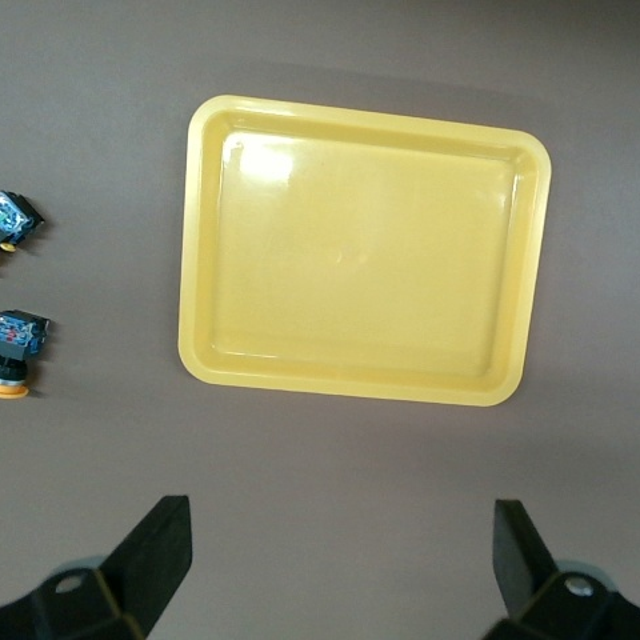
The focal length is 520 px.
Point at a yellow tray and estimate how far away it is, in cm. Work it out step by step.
Pixel: (362, 246)
Opposite edges: (184, 235), (535, 274)
Span in pixels = √((535 - 184)² + (274 - 235)²) = 353 px
Real span ≈ 33.0 cm
Distance = focal length × real span / span in pixels = 520 × 33.0 / 353 = 48.6 cm
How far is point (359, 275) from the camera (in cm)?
51.2
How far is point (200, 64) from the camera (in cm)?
47.5
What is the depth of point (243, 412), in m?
0.528
